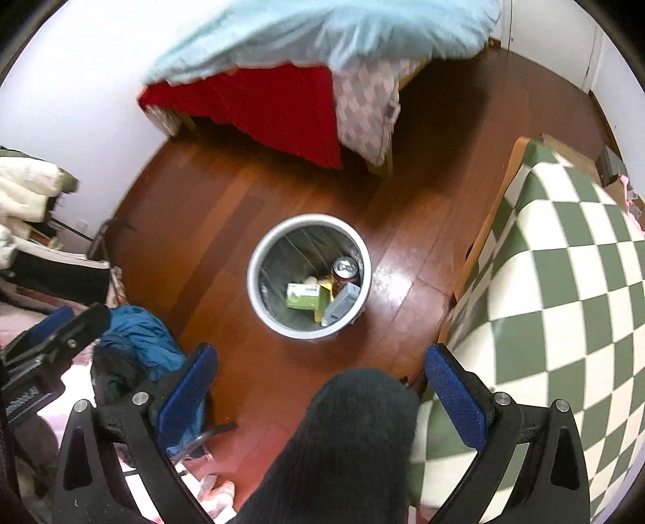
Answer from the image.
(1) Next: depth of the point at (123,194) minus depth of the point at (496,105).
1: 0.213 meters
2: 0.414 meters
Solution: 2: 0.414 meters
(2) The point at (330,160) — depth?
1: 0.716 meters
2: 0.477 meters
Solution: 1: 0.716 meters
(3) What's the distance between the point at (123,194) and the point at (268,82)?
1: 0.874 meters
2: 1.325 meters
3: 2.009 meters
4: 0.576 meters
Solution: 2: 1.325 meters
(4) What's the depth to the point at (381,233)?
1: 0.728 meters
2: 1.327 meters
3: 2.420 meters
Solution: 1: 0.728 meters
